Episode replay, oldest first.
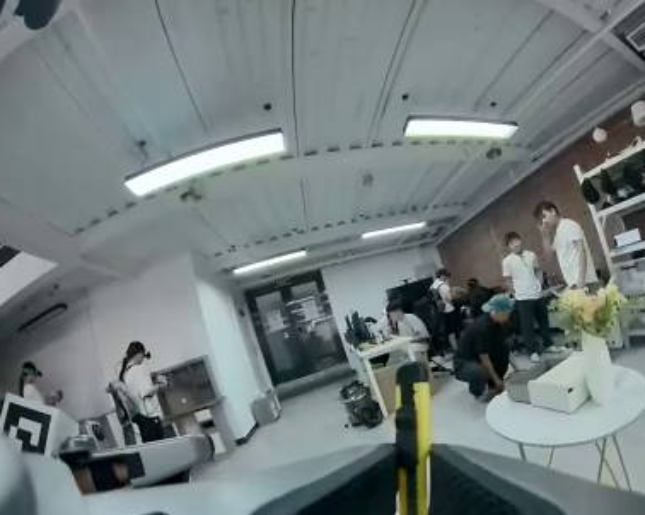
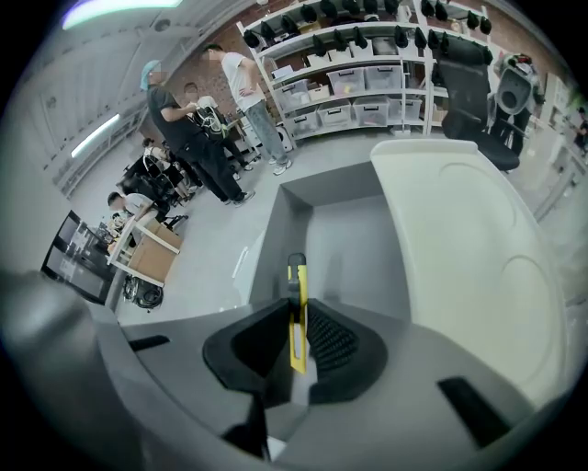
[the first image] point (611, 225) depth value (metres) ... 1.7
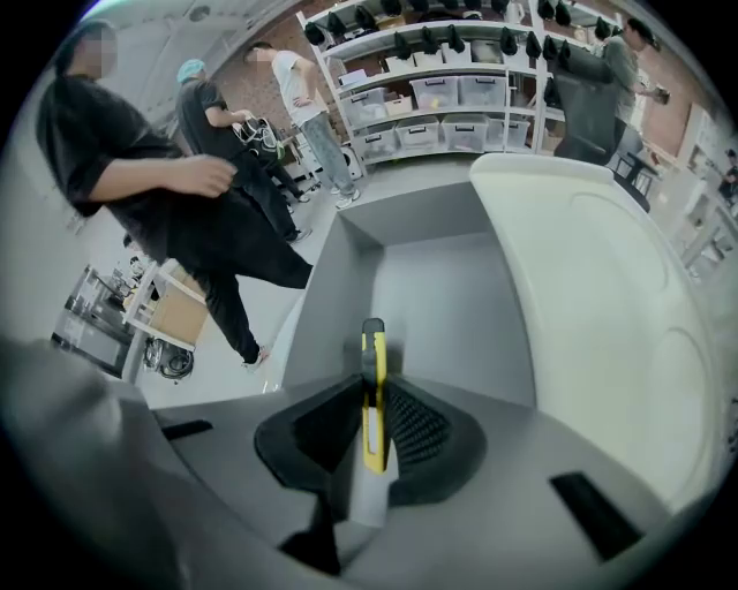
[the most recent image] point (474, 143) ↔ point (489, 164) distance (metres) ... 1.9
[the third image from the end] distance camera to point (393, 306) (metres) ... 3.2
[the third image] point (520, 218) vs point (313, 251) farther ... point (313, 251)
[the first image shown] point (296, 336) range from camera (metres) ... 5.1
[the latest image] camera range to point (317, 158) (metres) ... 1.3
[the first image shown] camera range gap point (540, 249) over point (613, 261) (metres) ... 1.6
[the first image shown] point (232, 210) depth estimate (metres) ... 3.5
